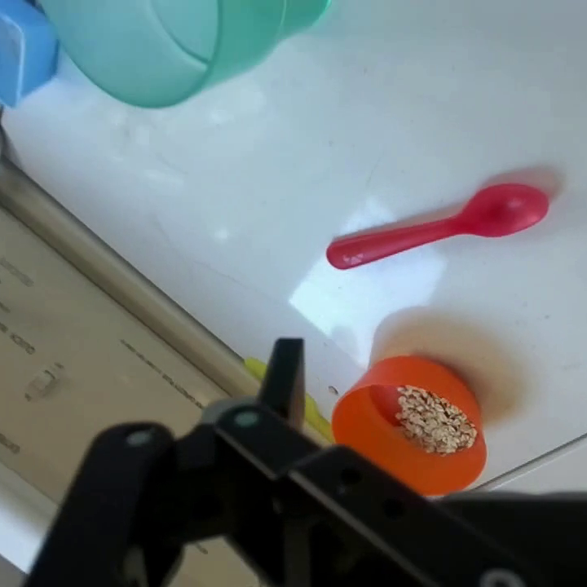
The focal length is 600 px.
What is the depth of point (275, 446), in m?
0.106
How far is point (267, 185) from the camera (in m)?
0.429
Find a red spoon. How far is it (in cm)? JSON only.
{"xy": [505, 206], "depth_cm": 36.7}
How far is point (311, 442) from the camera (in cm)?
10.6
